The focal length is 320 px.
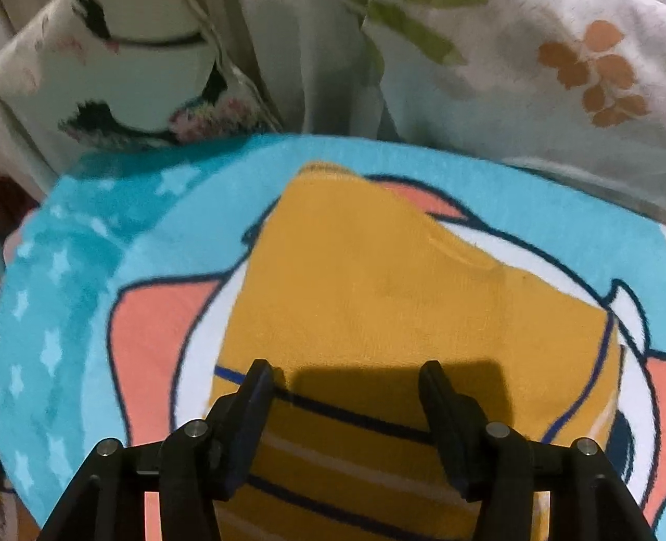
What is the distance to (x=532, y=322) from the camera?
126 millimetres

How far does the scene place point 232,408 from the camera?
0.084 metres

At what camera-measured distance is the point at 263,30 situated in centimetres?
23.3

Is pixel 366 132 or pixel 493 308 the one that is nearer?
pixel 493 308

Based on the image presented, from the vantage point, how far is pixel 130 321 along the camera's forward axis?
22.9 cm

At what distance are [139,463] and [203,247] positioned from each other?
8.07 inches

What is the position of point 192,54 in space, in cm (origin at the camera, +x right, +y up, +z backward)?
(-11.9, 18.1, -20.4)

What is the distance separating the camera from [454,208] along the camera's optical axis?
220 mm

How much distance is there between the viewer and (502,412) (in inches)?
4.23

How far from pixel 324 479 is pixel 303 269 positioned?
96 mm

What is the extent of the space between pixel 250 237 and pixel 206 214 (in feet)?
0.201

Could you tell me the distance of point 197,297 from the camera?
225 mm

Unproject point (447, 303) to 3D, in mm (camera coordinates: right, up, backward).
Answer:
(51, -14, -137)

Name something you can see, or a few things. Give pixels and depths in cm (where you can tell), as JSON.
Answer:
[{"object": "folded mustard garment", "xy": [368, 320], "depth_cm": 13.7}, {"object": "floral quilt", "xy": [586, 55]}]

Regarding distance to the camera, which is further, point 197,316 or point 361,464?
point 197,316

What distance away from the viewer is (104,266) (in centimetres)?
26.9

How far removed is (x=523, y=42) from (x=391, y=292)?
17.0cm
